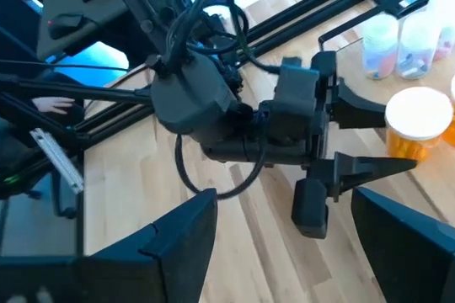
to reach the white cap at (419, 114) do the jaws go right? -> yes
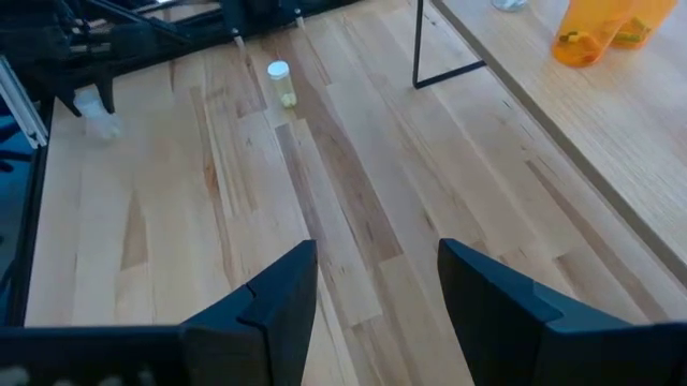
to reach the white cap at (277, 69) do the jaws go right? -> no
